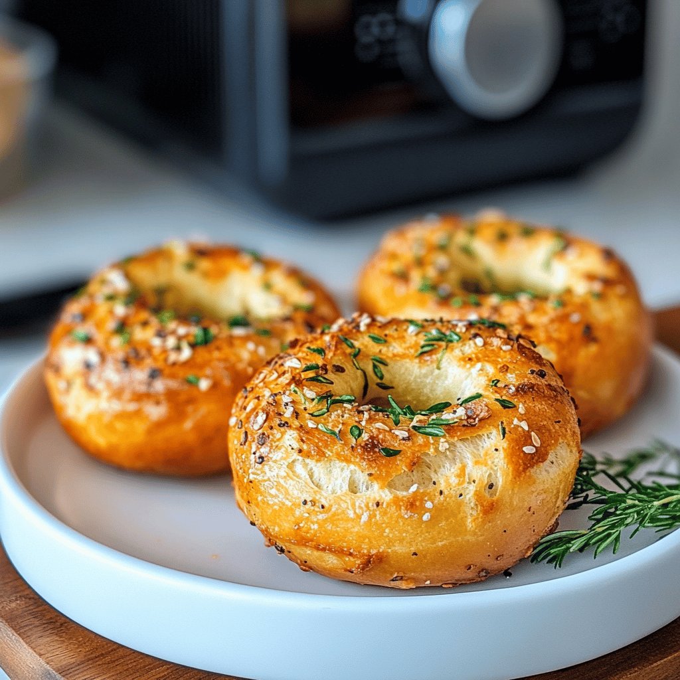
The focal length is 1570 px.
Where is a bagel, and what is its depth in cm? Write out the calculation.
Pixel: (405, 451)
Edge pixels: (231, 456), (579, 445)
Span in pixels = sqrt((579 - 231)^2 + (456 - 445)^2) = 348 px
Actual span ≈ 9.4 cm
Distance from the camera = focal length * actual span / span in pixels = 1570 * 9.4 / 348 = 42.4 cm
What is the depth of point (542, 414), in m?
0.43
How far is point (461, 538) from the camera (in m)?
0.42
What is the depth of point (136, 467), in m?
0.50
